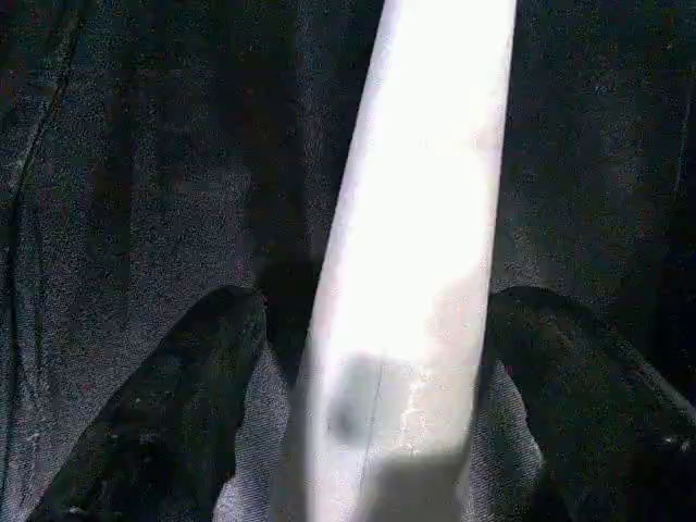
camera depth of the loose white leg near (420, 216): 0.09 meters
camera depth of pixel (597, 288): 0.13 meters
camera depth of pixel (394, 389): 0.09 meters
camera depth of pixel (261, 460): 0.12 meters
